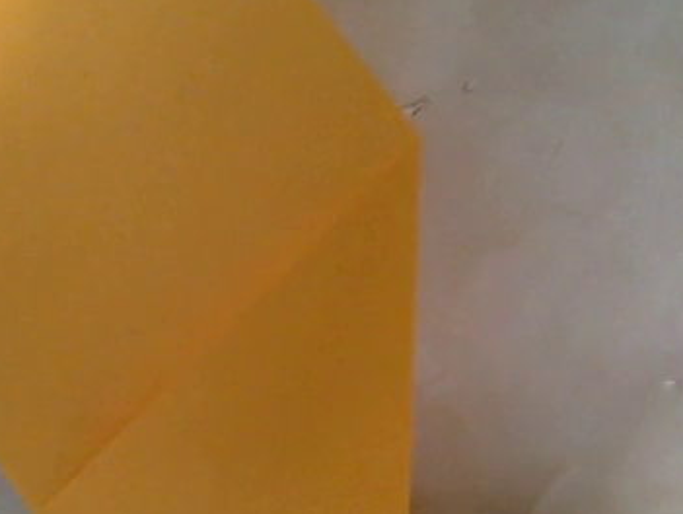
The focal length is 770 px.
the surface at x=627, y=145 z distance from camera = 11.9 cm.
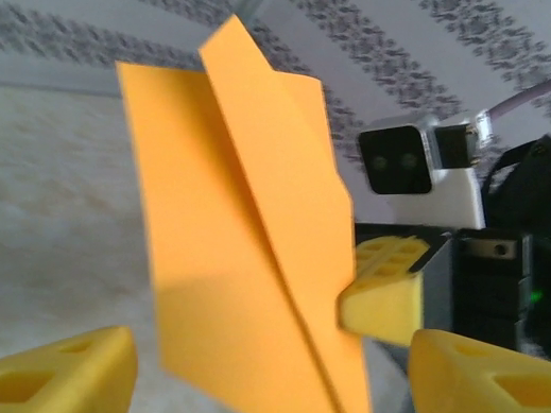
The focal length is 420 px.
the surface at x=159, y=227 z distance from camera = 13.6 cm.
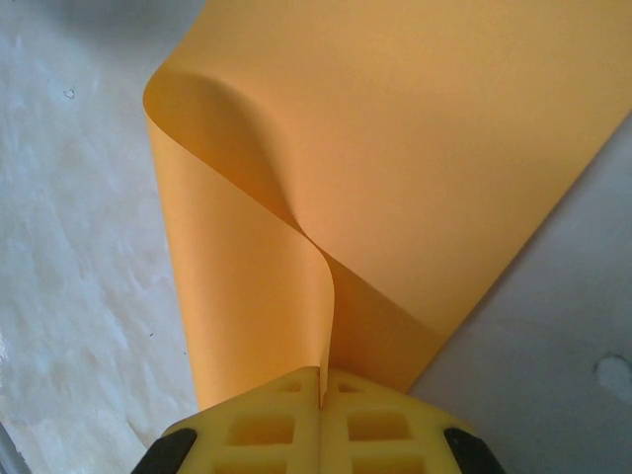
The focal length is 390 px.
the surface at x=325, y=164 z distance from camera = 8.7 cm.
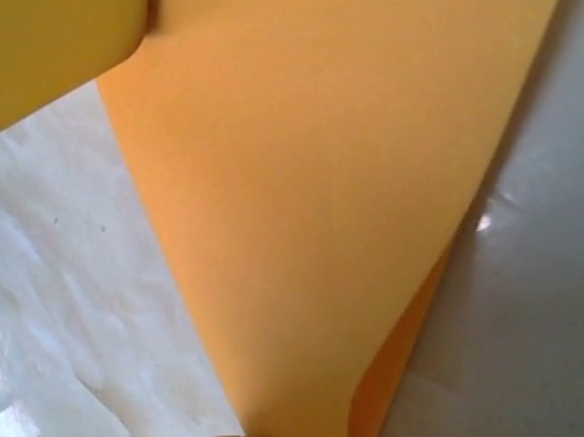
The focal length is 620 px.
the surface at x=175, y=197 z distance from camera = 8.8 cm.
